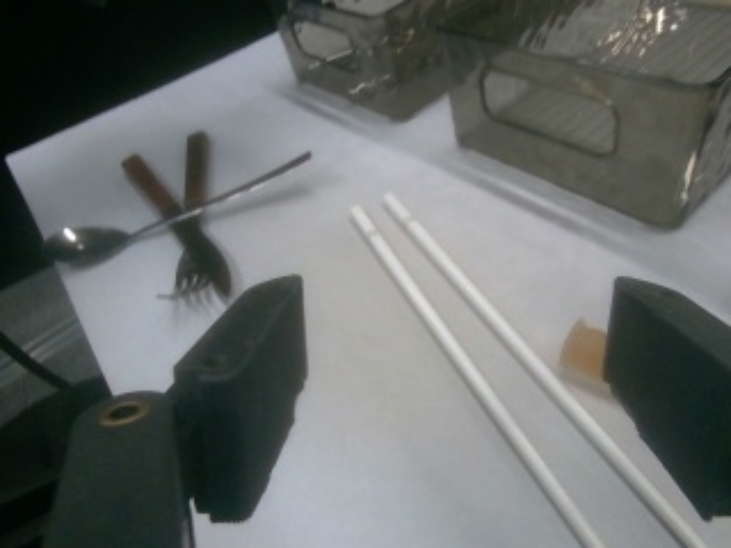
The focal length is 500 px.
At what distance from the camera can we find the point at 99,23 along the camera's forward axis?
104.8 cm

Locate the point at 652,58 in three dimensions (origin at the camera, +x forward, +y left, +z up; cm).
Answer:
(33.7, -20.5, 15.5)

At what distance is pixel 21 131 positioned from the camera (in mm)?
1135

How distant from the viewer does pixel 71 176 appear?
423 mm

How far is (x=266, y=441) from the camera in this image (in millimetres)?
78

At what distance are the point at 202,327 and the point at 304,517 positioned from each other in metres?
0.12

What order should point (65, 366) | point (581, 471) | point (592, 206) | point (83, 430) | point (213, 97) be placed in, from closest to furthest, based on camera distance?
point (83, 430) < point (581, 471) < point (592, 206) < point (213, 97) < point (65, 366)

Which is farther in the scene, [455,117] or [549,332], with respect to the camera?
[455,117]

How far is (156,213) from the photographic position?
1.164 feet

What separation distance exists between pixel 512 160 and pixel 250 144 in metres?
0.21

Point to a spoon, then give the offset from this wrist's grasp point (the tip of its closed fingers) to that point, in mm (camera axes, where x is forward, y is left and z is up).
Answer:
(154, 224), offset (227, 156, 39)

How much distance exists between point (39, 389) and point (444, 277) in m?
1.26

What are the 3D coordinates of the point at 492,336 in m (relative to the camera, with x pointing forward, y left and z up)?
(0.217, -0.057, -0.028)

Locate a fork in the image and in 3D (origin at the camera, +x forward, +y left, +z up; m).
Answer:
(199,259), at (0.301, 0.096, 0.009)

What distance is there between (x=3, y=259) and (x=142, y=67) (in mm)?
620

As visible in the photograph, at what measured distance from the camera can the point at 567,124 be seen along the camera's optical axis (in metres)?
0.27

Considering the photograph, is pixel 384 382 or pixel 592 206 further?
pixel 592 206

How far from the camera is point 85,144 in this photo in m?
0.46

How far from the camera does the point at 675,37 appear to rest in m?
0.35
